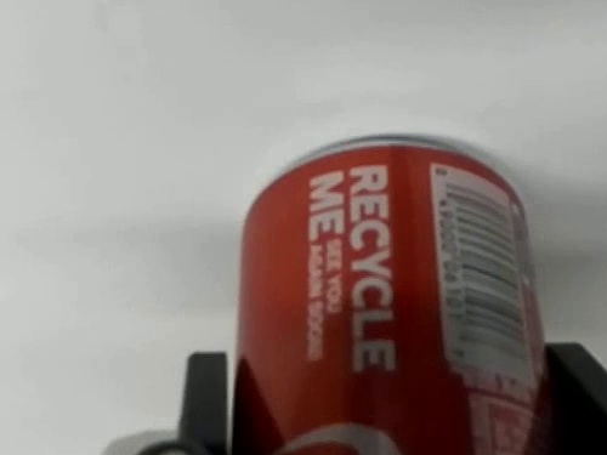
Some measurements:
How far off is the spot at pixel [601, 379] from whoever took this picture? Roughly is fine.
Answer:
Close to 0.15 m.
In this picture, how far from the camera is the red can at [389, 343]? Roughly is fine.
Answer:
About 0.14 m.
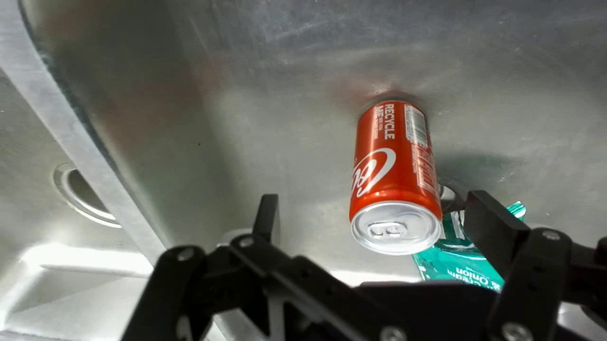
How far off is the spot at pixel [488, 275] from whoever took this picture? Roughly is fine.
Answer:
Close to 0.30 m.
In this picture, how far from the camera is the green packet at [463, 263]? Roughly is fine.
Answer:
About 0.31 m.
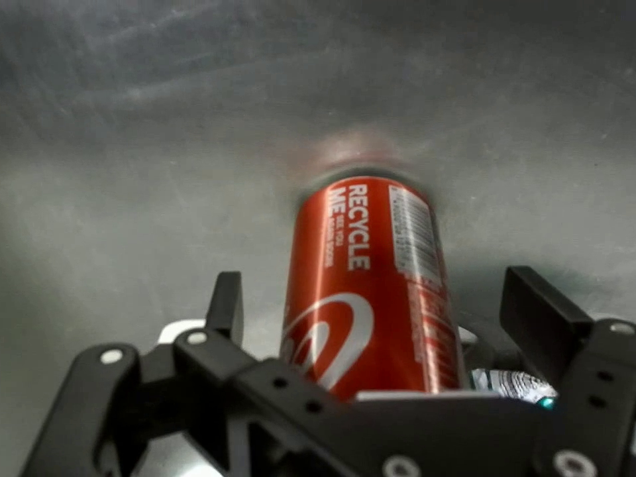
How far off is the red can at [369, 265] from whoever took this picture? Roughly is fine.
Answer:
Close to 0.15 m.
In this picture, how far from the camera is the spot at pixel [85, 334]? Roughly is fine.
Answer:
About 0.23 m.
